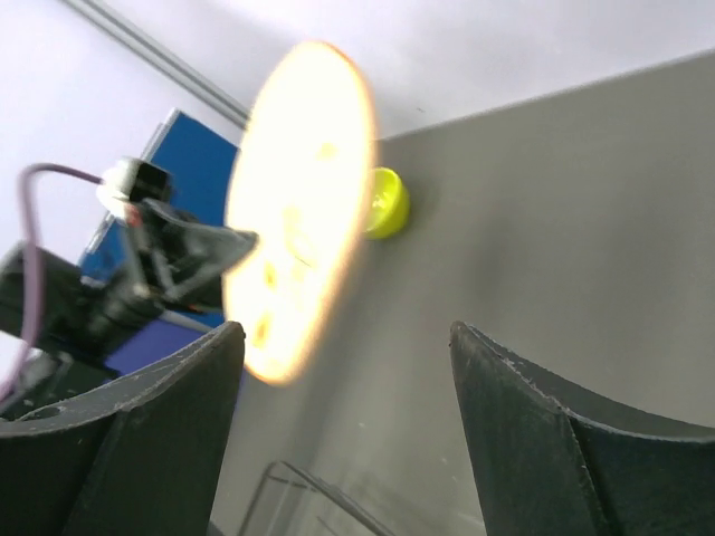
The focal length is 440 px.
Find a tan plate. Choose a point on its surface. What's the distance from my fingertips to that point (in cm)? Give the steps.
Where the fingertips would meet: at (346, 331), depth ≈ 14.9 cm
Tan plate: at (302, 179), depth ≈ 27.9 cm
Forward = object depth − fingertip depth = 27.9 − 14.9 = 13.0 cm
Right of the fingertips ≈ -3.2 cm
Down from the fingertips ≈ -7.9 cm
Straight-line distance = √(forward² + right² + down²) = √(13.0² + (-3.2)² + (-7.9)²) = 15.5 cm
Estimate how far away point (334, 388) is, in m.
0.625
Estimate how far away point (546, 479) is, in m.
0.077
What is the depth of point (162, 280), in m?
0.345
